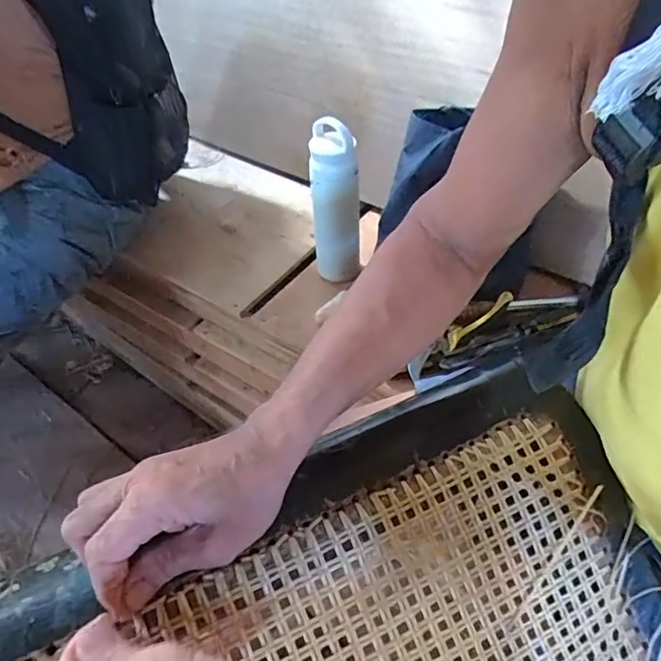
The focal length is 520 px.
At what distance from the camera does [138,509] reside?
0.991 feet

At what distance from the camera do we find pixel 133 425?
1.012 meters

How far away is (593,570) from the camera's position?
0.398 meters

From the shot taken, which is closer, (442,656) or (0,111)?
(442,656)

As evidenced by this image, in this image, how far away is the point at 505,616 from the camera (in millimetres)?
369

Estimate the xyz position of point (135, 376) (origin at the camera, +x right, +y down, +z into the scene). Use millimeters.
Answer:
(-400, 94, 1077)

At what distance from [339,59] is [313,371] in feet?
2.332

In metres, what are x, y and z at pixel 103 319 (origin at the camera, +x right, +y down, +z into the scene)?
(-0.431, -0.020, 0.996)

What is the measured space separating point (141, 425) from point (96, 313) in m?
0.232

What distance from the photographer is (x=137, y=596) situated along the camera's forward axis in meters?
0.313

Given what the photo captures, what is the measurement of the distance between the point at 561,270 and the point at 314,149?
390 mm

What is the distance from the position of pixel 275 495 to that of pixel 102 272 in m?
0.671

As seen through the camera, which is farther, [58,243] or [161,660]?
[58,243]

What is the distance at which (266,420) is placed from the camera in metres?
0.353

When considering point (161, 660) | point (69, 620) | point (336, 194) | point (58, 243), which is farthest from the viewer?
point (58, 243)

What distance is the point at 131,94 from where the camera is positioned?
0.766 m

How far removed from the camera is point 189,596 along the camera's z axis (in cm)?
32.8

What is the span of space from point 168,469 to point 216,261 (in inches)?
23.04

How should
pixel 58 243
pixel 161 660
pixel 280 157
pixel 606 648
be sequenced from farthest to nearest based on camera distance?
pixel 280 157
pixel 58 243
pixel 606 648
pixel 161 660

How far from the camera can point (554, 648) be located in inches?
14.72

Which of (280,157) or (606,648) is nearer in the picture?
(606,648)

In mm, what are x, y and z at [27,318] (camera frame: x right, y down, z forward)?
(-466, -19, 807)

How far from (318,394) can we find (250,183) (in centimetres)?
75.0
